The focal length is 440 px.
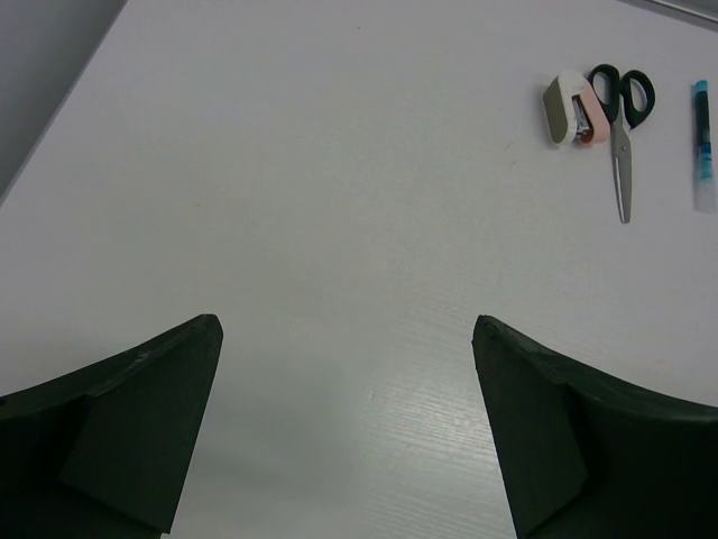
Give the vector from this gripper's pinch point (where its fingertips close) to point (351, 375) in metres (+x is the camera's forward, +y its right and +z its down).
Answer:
(0.147, -0.001, 0.051)

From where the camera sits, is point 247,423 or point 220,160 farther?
point 220,160

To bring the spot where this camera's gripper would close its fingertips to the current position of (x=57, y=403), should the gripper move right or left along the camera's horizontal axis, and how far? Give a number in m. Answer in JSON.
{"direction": "left", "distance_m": 0.046}

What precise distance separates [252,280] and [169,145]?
0.13m

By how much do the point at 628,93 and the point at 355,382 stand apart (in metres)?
0.36

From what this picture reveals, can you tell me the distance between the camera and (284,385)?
28.9 cm

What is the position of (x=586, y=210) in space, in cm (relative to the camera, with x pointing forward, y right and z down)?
(36.1, 18.6, -5.4)

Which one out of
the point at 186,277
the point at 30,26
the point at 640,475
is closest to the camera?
the point at 640,475

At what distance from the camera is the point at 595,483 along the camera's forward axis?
0.236 ft

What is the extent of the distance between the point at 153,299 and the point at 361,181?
0.572ft

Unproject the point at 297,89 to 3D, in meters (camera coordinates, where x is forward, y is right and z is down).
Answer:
(0.364, -0.054, -0.155)

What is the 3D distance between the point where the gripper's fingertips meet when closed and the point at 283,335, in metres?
0.16

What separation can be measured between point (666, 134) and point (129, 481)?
1.581ft

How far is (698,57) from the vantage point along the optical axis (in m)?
0.43

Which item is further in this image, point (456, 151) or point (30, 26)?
point (30, 26)

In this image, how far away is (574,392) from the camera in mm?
80

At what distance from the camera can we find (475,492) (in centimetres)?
28.2

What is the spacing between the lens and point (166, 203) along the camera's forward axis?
31.9cm

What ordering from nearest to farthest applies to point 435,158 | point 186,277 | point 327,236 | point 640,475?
1. point 640,475
2. point 186,277
3. point 327,236
4. point 435,158

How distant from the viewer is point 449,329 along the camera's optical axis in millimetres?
315

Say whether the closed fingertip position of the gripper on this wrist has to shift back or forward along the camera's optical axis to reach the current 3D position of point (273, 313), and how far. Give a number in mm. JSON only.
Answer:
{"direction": "forward", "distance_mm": 154}

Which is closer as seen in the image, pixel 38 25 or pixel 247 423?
pixel 247 423

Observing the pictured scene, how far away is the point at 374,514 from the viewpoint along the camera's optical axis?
271 mm

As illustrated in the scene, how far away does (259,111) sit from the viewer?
0.35 meters

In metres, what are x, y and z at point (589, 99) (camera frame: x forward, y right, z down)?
(0.369, 0.193, -0.149)

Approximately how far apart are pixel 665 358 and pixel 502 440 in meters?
0.28

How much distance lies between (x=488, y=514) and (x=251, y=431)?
161mm
